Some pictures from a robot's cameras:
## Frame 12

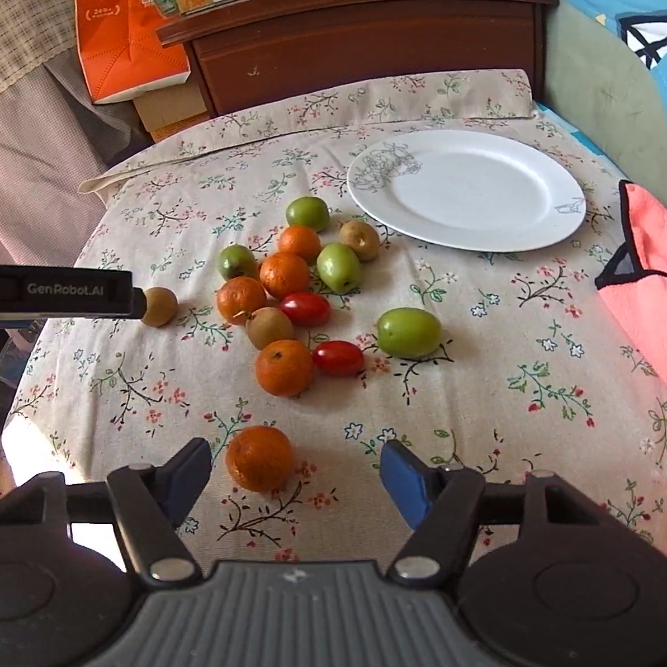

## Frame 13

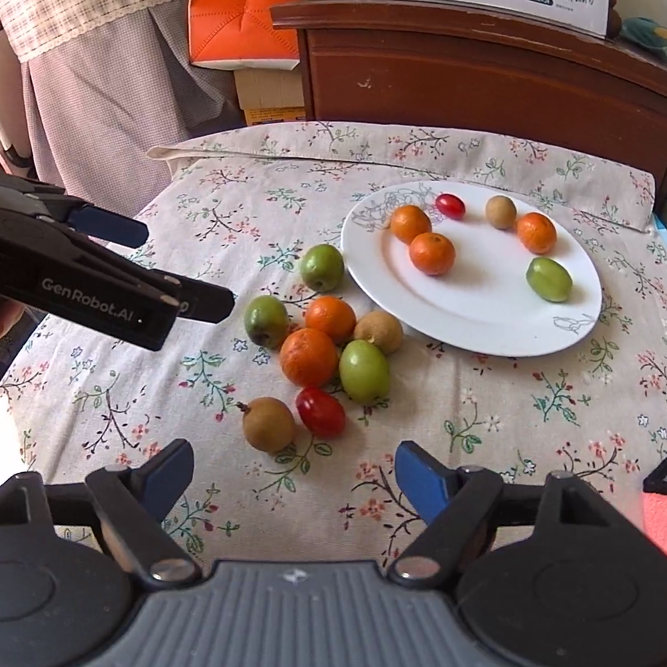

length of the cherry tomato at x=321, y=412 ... 30 mm
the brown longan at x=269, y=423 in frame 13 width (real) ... 27 mm
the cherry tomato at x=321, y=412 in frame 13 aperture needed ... 21 mm
